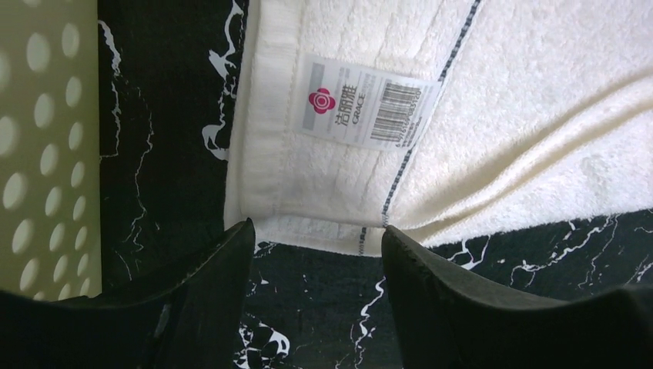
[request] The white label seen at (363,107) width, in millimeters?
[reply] 30 millimeters
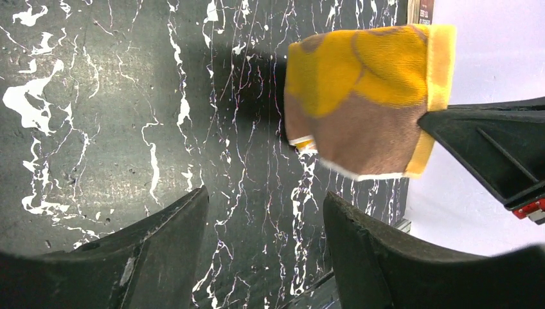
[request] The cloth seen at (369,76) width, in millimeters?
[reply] 123 millimeters
